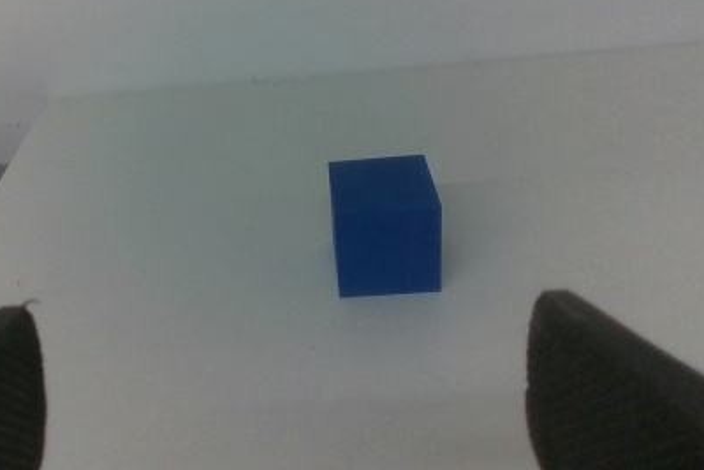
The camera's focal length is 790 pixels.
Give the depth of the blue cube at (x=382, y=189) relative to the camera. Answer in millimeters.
383 millimeters
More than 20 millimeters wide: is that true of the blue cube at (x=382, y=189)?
yes
